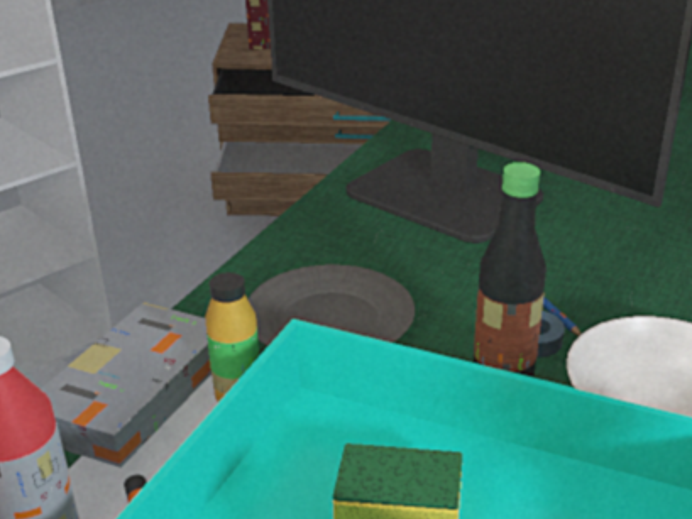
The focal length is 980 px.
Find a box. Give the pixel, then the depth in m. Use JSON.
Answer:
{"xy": [129, 382], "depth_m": 0.901}

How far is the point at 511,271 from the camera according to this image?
2.780 feet

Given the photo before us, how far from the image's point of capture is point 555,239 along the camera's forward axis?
1190 millimetres

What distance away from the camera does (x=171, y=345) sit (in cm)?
94.9

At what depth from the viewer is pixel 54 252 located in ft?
6.145

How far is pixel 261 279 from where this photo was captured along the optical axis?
1119mm

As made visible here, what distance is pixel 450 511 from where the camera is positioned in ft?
2.474

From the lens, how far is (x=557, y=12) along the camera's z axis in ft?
3.512

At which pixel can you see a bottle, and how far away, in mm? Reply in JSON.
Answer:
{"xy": [230, 332], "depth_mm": 884}

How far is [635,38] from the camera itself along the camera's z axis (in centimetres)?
102.1
